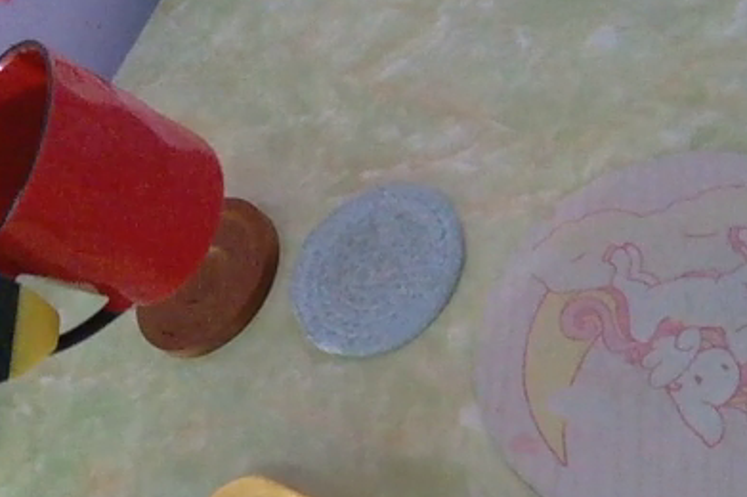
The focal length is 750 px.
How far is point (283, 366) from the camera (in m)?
0.42
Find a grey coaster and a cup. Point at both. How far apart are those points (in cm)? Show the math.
Grey coaster: pixel (379, 268), depth: about 40.8 cm
Cup: pixel (83, 172), depth: about 26.9 cm
Offset in the image plane: about 10.4 cm
Depth offset = 40.8 - 26.9 = 13.9 cm
Distance = sqrt(offset in the image plane^2 + depth offset^2) = sqrt(10.4^2 + 13.9^2) = 17.4 cm
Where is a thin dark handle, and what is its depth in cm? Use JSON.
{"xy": [92, 325], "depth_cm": 31.6}
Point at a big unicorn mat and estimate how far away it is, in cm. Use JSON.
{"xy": [694, 345], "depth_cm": 31.0}
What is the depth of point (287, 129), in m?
0.51
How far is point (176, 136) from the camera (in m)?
0.31
